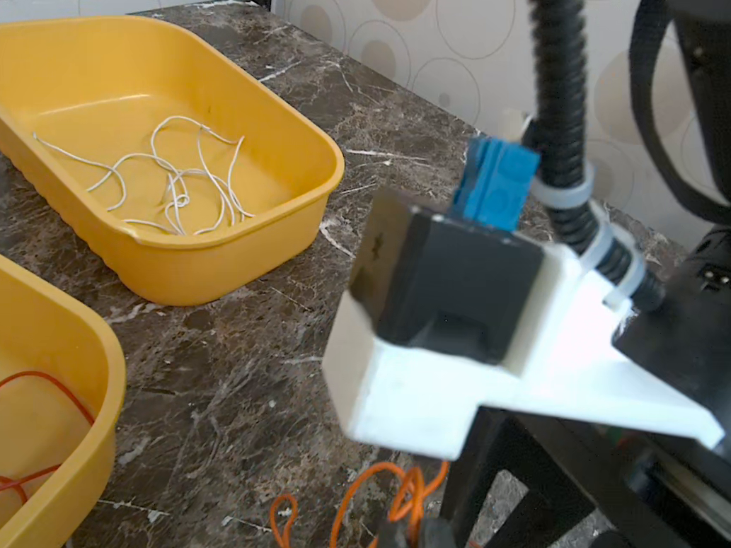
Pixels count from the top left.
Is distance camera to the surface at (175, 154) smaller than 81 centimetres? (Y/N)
Y

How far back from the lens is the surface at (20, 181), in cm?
~35.0 centimetres

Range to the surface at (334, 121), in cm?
~50.2 centimetres

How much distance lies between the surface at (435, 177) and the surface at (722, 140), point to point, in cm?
~37.3 centimetres

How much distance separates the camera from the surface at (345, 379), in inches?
~3.6 inches

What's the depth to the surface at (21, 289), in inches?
~8.7 inches

